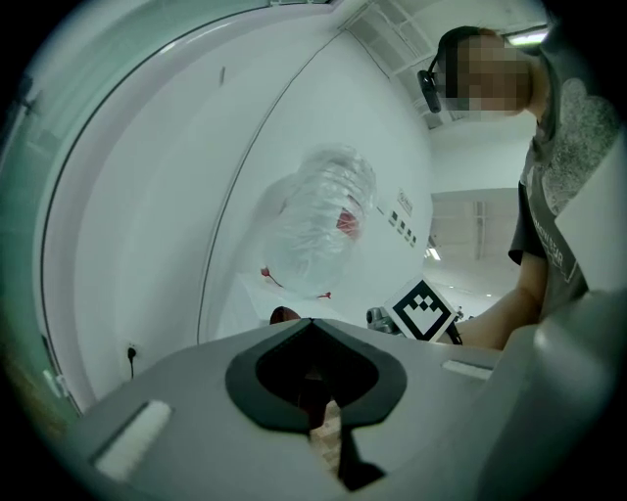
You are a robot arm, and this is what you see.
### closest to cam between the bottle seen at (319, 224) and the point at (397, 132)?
the bottle seen at (319, 224)

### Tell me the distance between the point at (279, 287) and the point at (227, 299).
roughly 229 millimeters

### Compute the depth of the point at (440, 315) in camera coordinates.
roughly 124 millimeters

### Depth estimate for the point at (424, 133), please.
roughly 1292 millimeters

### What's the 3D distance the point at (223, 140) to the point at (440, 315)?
roughly 671 millimeters

